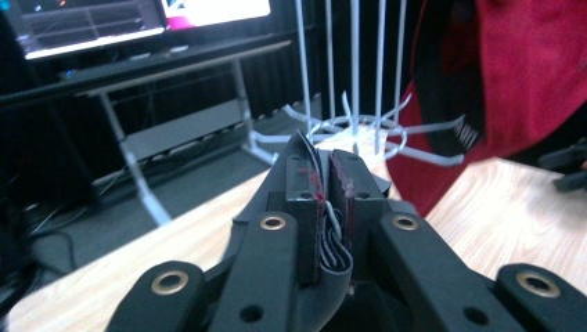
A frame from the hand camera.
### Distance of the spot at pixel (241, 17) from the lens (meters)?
approx. 1.72 m

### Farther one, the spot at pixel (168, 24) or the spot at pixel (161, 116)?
the spot at pixel (161, 116)

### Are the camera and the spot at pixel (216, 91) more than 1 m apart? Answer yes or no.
yes

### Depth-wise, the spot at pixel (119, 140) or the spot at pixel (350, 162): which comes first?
the spot at pixel (350, 162)

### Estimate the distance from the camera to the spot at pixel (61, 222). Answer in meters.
approx. 1.66 m

